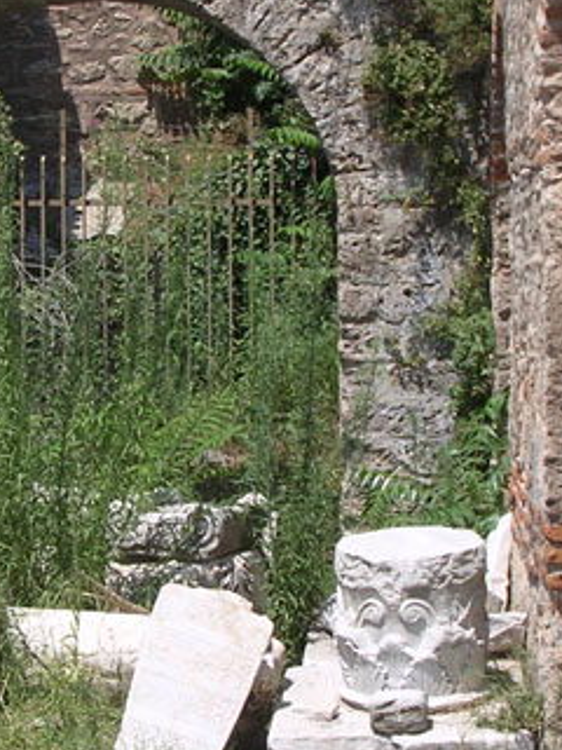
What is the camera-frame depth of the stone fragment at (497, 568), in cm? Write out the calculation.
Edges: (502, 514), (502, 612)
True span parallel to the image plane: about 37.4 cm
Span in pixels = 612 - 514 = 98 px
Focal length: about 1540 px
Distance = focal length * true span / span in pixels = 1540 * 37.4 / 98 = 587.7 cm
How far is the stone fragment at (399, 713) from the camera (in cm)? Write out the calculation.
Edges: (368, 713), (430, 713)
True span parallel to the image plane: about 18.6 cm
Span in pixels = 430 - 368 = 62 px
Distance = focal length * true span / span in pixels = 1540 * 18.6 / 62 = 462.0 cm
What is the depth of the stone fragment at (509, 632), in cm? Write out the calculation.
Edges: (506, 611), (506, 657)
True span parallel to the image plane: about 15.6 cm
Span in pixels = 657 - 611 = 46 px
Distance = focal length * true span / span in pixels = 1540 * 15.6 / 46 = 522.3 cm
